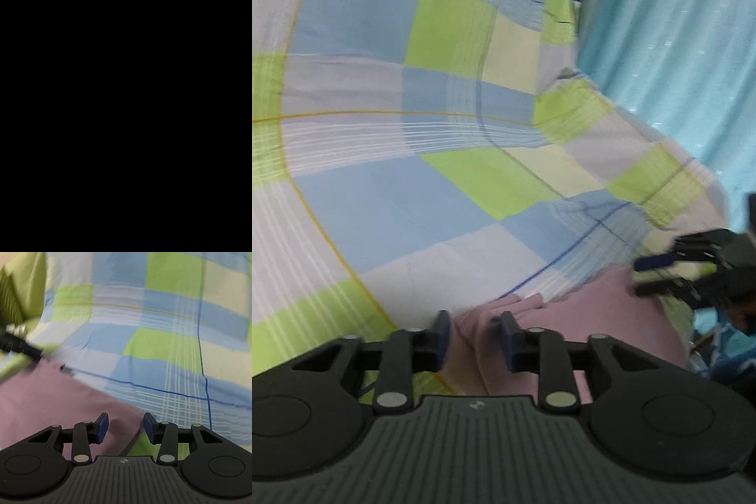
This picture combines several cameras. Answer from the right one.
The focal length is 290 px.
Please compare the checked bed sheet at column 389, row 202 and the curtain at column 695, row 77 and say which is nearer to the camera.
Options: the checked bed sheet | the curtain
the checked bed sheet
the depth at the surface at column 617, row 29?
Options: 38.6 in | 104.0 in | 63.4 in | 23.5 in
23.5 in
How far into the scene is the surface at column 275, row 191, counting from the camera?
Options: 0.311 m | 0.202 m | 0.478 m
0.202 m
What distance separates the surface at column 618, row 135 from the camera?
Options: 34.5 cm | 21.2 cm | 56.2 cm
56.2 cm
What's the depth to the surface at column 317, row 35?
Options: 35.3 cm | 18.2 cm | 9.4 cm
18.2 cm
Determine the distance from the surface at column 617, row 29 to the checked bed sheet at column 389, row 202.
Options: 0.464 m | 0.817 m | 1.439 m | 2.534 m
0.817 m
